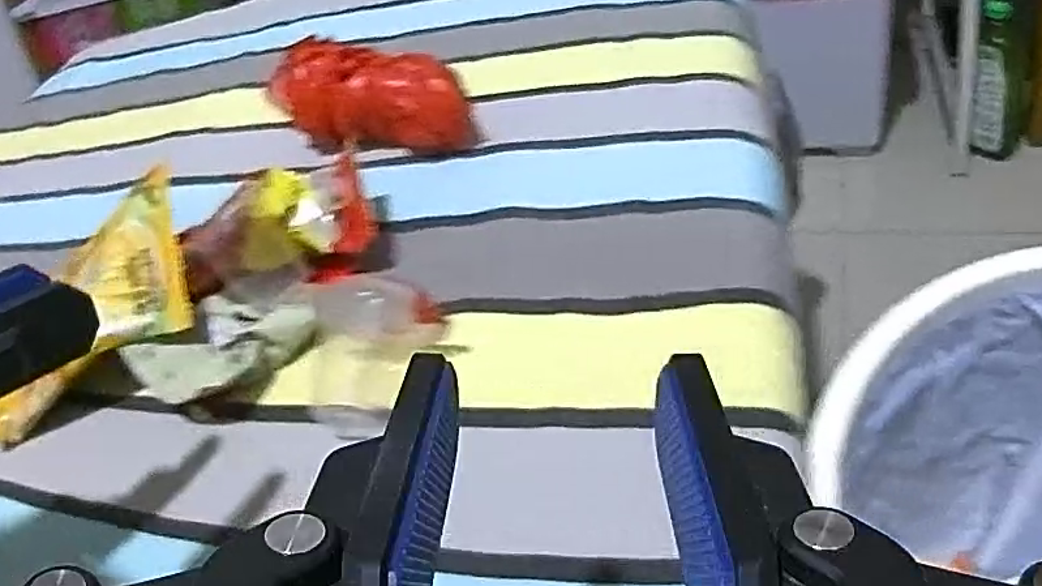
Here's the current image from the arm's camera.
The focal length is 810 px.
Input: Consider the yellow snack bag located at [127, 283]. Is the crumpled red plastic bag located at [374, 94] to its right or its left in the image?
Output: right
Input: Is the crumpled red plastic bag located at [374, 94] too wide for the robot's fingers, which open to 3.1 in? Yes or no?
Output: no
Input: Determine whether the pale green crumpled wrapper must move left or right to become horizontally centred in the image.
Output: right
